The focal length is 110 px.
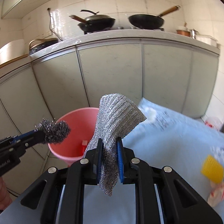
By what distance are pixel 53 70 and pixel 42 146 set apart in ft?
1.907

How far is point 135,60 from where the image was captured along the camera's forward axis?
59.2 centimetres

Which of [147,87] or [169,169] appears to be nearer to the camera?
[169,169]

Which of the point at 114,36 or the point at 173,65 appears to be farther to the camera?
the point at 173,65

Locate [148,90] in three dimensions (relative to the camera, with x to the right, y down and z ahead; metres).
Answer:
(0.258, -0.155, 0.713)

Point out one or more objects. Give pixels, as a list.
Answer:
- yellow ribbed cup [212,170]
- silver mesh scouring cloth [115,119]

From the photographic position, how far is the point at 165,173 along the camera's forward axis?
60 mm

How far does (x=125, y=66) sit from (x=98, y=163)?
0.637 meters

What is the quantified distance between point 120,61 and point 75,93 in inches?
15.09

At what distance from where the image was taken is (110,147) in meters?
0.111

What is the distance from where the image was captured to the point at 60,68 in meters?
0.612

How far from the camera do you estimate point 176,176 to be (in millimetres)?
55

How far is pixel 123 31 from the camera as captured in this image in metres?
0.470

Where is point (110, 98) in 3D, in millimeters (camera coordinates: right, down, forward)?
(-3, -19, 158)

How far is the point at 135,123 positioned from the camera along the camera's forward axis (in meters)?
0.137

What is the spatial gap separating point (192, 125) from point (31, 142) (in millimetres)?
396

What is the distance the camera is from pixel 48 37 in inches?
34.16

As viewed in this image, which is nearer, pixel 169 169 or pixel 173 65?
pixel 169 169
